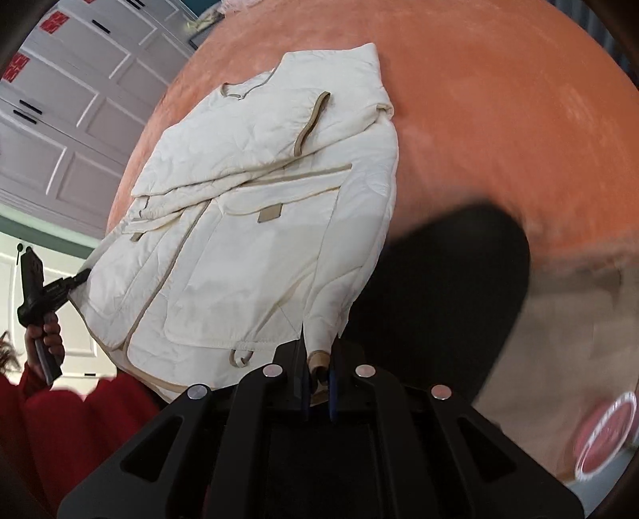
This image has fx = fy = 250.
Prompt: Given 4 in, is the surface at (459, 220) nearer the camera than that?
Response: no

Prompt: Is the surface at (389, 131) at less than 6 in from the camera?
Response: no

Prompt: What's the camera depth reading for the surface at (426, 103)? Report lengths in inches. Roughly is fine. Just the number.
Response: 10

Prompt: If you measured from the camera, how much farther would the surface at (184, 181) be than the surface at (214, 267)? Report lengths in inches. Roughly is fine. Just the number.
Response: 2

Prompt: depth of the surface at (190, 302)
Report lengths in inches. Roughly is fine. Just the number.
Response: 10

